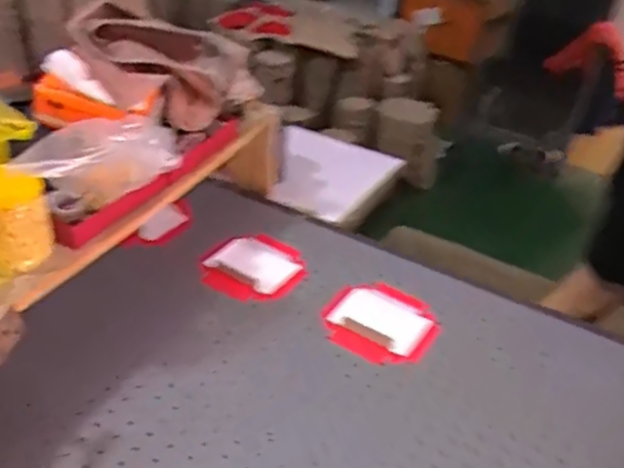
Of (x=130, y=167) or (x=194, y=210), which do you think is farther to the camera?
(x=194, y=210)

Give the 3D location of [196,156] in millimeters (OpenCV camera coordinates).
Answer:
(-177, -119, 1026)

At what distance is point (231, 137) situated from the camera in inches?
43.70

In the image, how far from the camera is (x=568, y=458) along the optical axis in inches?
32.52

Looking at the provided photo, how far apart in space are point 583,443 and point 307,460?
35.5 cm

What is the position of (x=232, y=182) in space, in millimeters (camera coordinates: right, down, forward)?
(-156, -102, 1318)

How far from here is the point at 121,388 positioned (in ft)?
2.89

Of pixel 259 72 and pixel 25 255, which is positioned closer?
pixel 25 255

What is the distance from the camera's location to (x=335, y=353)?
96.7 cm

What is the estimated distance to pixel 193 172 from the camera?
1.02 metres

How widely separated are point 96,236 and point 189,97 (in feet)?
0.84

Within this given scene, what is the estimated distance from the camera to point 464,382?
0.92 m

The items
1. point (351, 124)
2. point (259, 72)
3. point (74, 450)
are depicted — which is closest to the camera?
point (74, 450)

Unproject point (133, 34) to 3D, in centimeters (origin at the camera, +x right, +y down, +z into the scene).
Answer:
(-29.2, -32.7, 109.4)

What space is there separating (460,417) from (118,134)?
56.6 cm

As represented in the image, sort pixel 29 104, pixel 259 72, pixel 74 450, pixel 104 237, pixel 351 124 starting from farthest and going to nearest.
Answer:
pixel 351 124 > pixel 259 72 > pixel 29 104 > pixel 104 237 > pixel 74 450

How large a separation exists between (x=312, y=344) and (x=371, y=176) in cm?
56.2

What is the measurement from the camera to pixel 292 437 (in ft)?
2.69

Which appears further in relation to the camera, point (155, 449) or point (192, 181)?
point (192, 181)

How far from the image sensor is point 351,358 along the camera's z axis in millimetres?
959

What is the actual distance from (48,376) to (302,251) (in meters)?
0.47

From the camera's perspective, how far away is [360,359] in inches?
37.64

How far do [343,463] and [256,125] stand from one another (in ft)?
1.97
